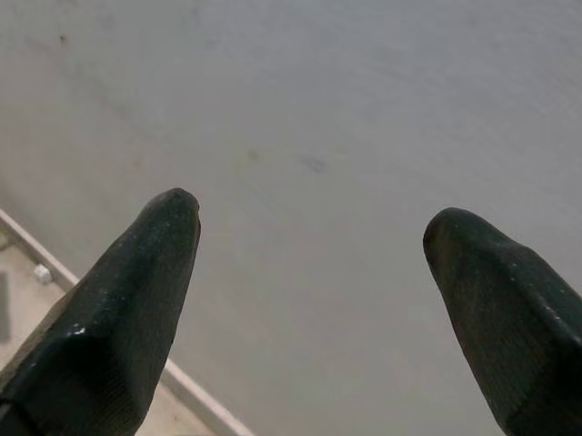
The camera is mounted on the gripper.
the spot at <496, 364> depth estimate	7.1 cm
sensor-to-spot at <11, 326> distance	83.4 cm
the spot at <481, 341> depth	7.6 cm
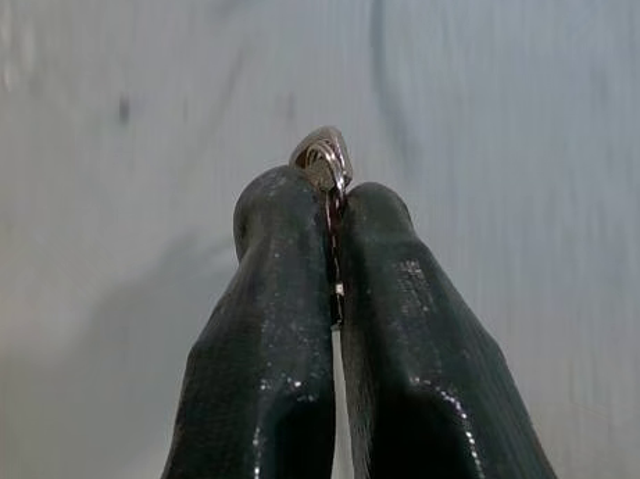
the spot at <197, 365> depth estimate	6.5 cm
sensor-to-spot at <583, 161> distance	11.3 cm
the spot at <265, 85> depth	17.3 cm
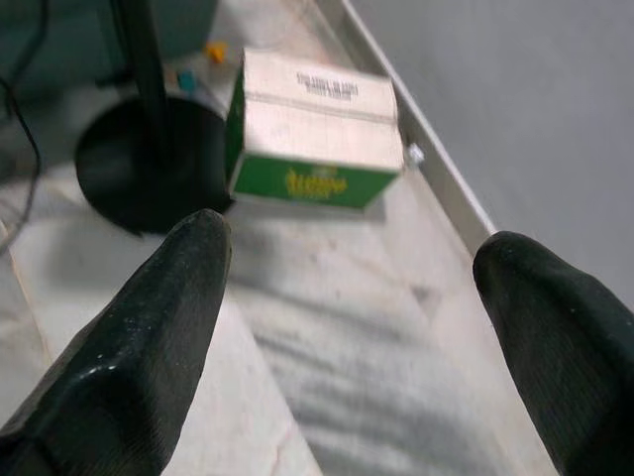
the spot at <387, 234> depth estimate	84.2 cm
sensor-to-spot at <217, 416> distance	64.4 cm
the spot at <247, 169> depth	67.5 cm
